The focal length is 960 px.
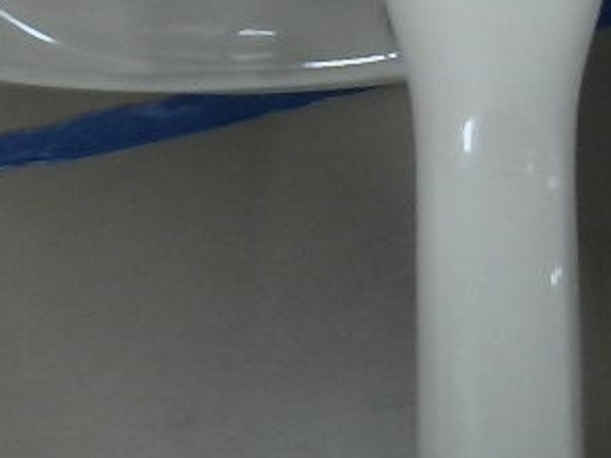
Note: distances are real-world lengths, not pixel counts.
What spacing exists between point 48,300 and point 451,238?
0.15 metres

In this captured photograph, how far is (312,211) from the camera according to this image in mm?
226

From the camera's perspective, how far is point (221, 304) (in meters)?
0.24

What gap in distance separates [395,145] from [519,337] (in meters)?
0.10

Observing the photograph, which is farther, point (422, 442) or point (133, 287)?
point (133, 287)

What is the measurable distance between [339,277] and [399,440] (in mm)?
40

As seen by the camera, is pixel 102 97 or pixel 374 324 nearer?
pixel 374 324

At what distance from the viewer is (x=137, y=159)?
24.5cm

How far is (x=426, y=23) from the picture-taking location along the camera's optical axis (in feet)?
0.43

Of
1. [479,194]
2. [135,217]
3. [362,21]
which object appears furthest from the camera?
[135,217]

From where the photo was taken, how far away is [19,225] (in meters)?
0.26

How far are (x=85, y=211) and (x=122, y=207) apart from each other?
0.01m

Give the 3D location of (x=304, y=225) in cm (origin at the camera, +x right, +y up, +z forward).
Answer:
(0.0, 0.1, 22.7)

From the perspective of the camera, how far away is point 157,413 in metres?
0.24

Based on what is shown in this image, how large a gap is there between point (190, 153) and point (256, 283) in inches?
1.40

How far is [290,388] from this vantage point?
0.23m

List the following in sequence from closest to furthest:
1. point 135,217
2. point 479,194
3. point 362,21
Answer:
point 479,194
point 362,21
point 135,217

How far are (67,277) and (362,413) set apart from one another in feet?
0.28

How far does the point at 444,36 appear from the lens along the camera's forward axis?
0.429ft

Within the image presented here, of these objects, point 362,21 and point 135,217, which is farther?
point 135,217

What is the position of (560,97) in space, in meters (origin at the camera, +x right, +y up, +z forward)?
(0.035, 0.018, 0.129)

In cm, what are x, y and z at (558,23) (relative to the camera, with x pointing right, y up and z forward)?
(3.4, 2.8, 12.9)

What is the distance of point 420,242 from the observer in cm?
13.4
